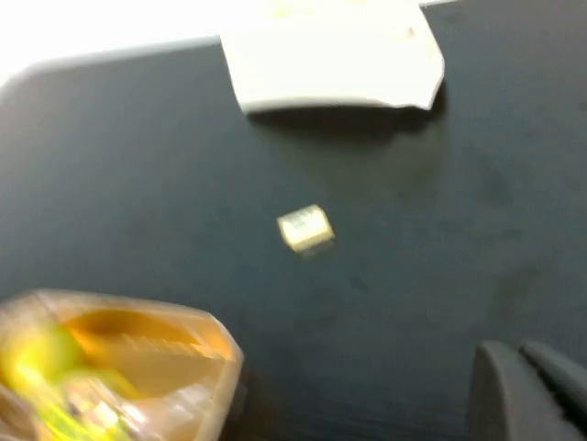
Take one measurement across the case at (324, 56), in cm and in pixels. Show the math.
Physical size ≈ 21.2 cm
Edge pixels: (225, 57), (441, 55)
Apparent size = √((441 − 225)² + (57 − 55)²) = 216 px
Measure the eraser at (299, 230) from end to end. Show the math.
Physical size ≈ 3.8 cm
Edge pixels: (282, 237), (327, 219)
Apparent size = √((327 − 282)² + (237 − 219)²) = 48 px
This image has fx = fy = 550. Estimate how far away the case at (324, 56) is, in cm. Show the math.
Distance from the camera = focal length × physical size / apparent size = 550 × 21.2 / 216 = 54.0 cm
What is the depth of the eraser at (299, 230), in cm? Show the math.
Distance from the camera = focal length × physical size / apparent size = 550 × 3.8 / 48 = 43.5 cm
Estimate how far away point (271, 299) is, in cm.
40.6
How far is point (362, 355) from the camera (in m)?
0.36
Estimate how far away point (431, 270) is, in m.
0.39
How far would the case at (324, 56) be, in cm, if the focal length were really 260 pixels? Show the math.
Distance from the camera = focal length × physical size / apparent size = 260 × 21.2 / 216 = 25.5 cm
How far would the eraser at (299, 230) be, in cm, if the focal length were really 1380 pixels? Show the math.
Distance from the camera = focal length × physical size / apparent size = 1380 × 3.8 / 48 = 109.2 cm
